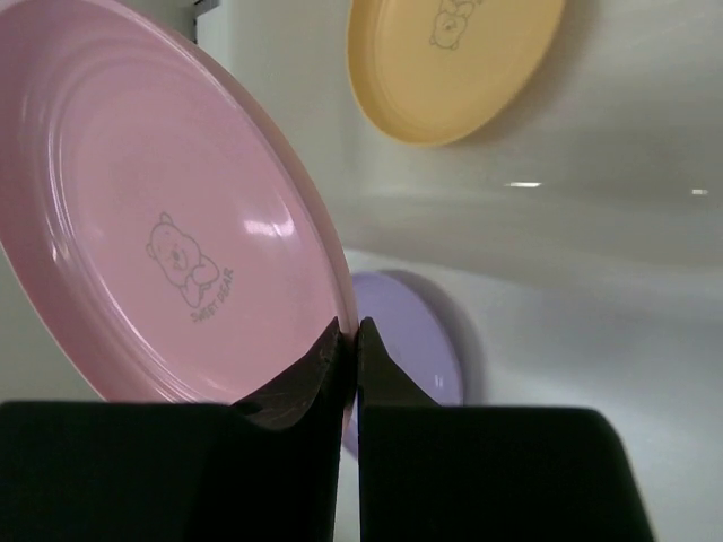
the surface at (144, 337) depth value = 22 centimeters
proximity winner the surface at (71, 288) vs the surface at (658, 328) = the surface at (71, 288)
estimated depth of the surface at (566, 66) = 30 centimeters
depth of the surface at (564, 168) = 30 centimeters
